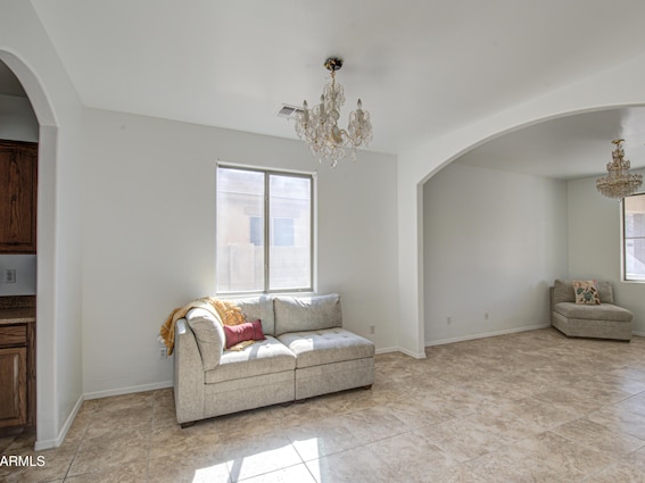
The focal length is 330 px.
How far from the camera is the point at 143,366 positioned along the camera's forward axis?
11.2 ft

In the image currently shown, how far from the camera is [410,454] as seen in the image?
2.32 metres

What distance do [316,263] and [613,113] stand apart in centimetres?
361

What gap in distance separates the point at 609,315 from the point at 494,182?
9.40 ft

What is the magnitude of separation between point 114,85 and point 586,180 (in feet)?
25.9

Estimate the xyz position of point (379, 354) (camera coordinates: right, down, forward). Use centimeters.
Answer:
(81, 159, 461)

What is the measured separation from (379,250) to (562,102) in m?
2.63

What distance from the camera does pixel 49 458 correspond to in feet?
7.54

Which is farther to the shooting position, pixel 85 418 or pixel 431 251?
pixel 431 251

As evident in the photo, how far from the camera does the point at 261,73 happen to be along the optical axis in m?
2.67

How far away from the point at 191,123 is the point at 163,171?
2.06 feet

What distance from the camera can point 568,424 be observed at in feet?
8.84

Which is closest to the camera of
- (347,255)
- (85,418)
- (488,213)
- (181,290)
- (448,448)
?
(448,448)

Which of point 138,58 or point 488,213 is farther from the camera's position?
point 488,213

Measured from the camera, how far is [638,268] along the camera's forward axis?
5.80 metres

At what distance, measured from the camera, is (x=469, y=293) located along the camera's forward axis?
5417mm

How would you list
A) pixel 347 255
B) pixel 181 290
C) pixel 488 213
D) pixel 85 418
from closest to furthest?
pixel 85 418
pixel 181 290
pixel 347 255
pixel 488 213

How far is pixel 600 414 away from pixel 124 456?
390cm

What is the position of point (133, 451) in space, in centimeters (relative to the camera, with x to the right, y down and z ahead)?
(-136, 151, 238)

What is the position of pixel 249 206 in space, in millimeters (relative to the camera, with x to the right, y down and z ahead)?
(-892, -434, 4042)

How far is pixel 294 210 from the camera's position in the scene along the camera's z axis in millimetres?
4282

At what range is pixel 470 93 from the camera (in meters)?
2.98

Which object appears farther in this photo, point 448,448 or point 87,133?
point 87,133
